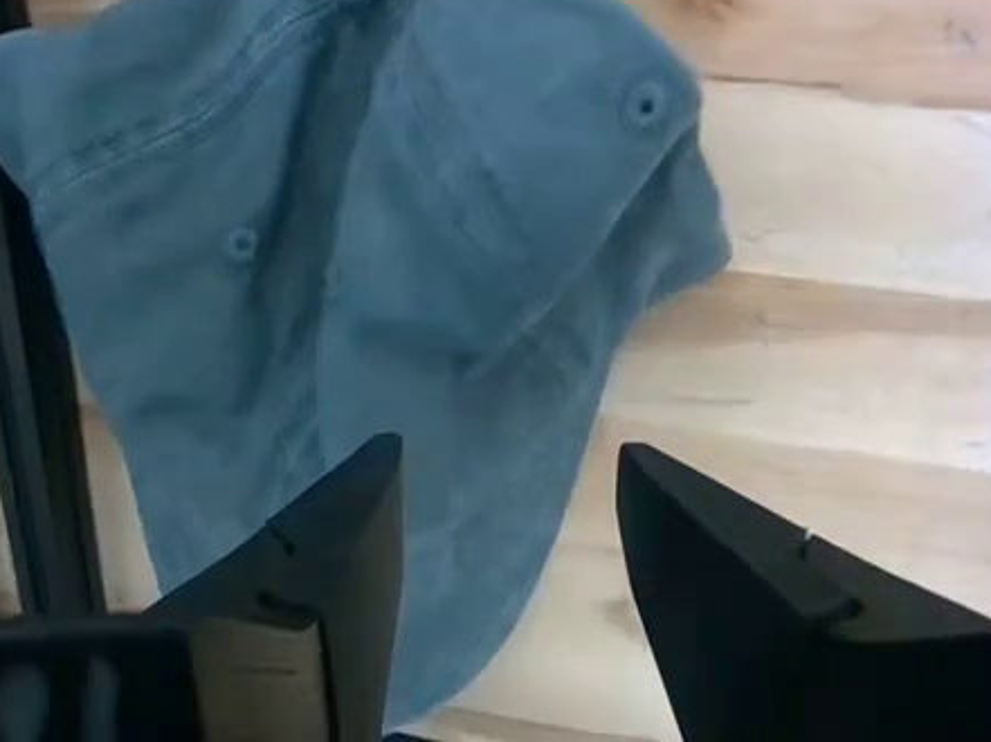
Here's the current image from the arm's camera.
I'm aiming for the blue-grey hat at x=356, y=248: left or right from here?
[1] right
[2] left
[2] left
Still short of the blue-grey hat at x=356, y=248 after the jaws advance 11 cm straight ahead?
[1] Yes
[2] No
[2] No
